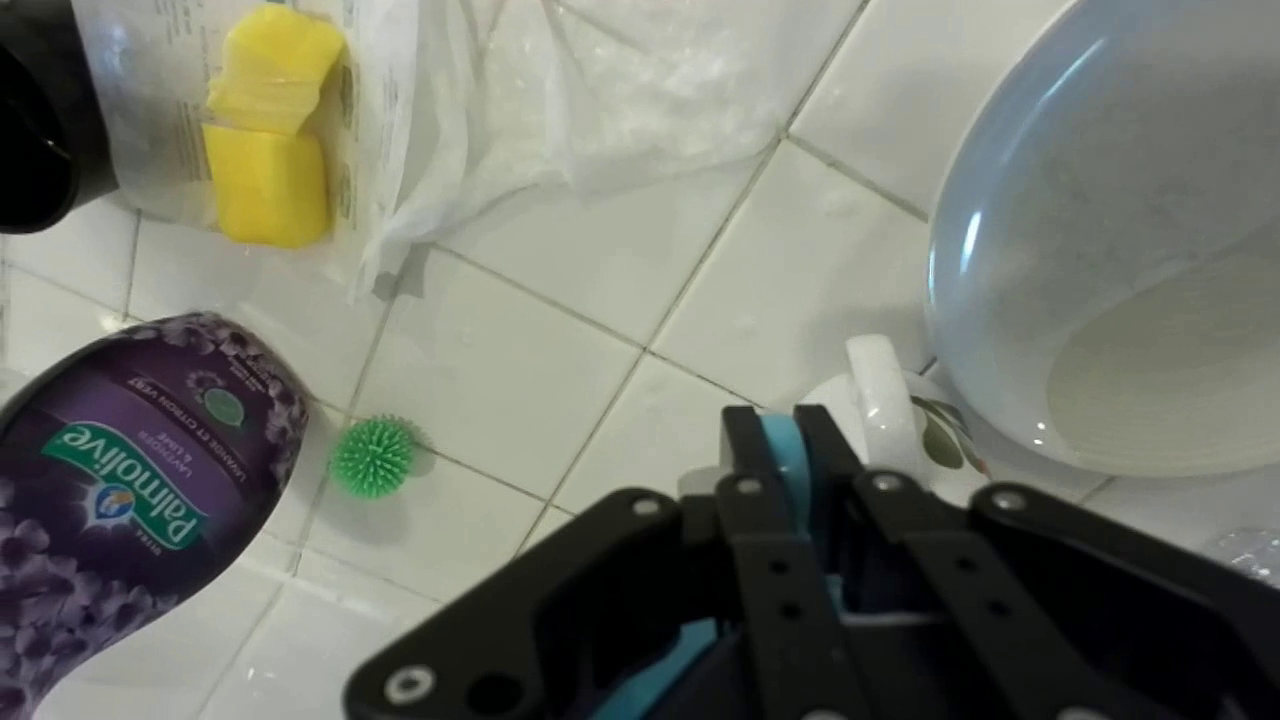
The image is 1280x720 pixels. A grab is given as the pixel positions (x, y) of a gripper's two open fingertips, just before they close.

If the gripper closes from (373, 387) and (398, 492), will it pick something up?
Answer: Yes

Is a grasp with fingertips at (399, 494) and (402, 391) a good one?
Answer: Yes

